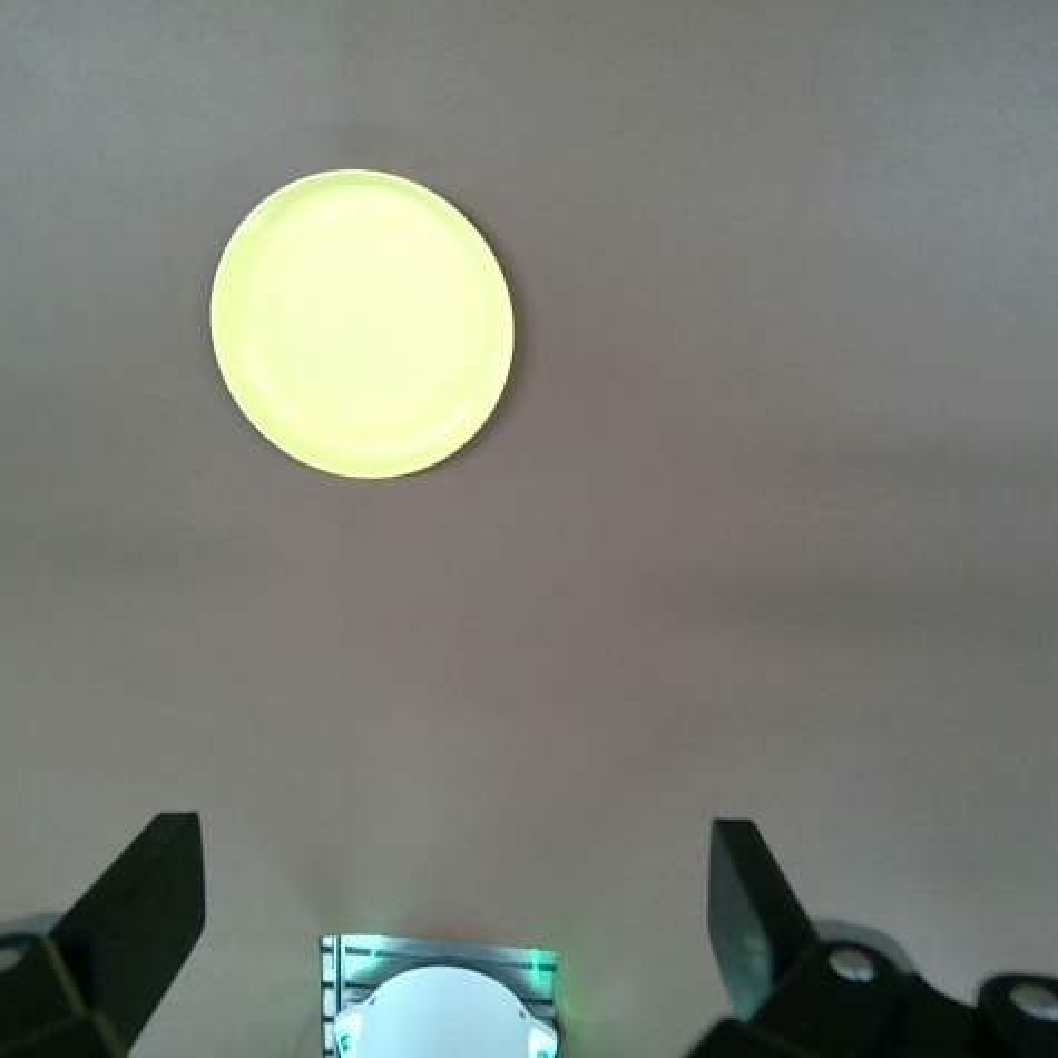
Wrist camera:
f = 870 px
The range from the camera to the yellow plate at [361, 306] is 54 centimetres.
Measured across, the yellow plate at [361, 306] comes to 19 centimetres.
